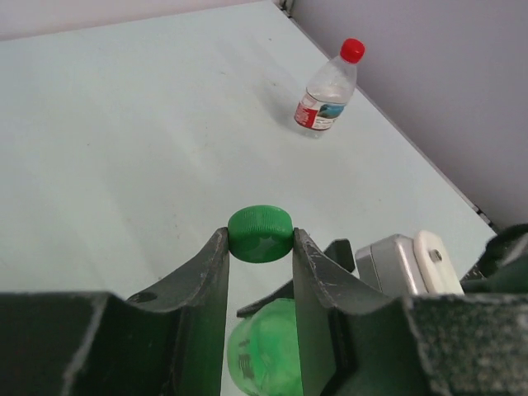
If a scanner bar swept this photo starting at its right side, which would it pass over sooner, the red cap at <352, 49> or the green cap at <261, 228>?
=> The red cap.
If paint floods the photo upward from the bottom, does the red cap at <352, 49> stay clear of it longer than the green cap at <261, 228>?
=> Yes.
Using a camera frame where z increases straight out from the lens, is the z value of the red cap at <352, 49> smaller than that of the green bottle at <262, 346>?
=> No.
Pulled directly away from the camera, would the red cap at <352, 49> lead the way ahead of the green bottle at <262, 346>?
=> Yes.
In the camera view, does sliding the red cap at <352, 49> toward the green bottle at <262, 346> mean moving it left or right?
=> Left.
